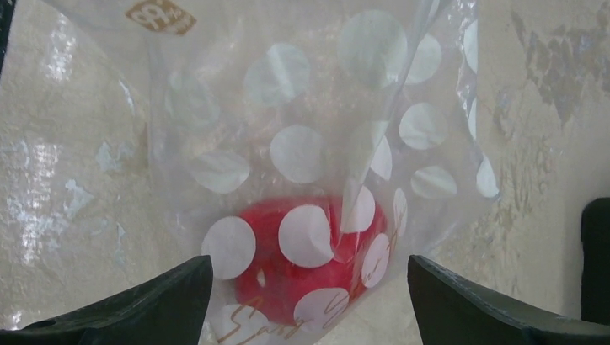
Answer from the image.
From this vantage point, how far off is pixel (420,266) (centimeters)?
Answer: 12.5
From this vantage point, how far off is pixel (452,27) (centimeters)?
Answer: 19.6
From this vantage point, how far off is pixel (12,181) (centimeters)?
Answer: 19.9
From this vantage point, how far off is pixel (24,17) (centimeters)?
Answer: 20.6
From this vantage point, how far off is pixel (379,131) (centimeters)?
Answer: 14.9
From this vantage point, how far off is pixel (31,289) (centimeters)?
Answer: 19.9
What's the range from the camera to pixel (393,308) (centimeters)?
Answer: 26.9
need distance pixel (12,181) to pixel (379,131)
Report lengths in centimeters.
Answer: 19.6
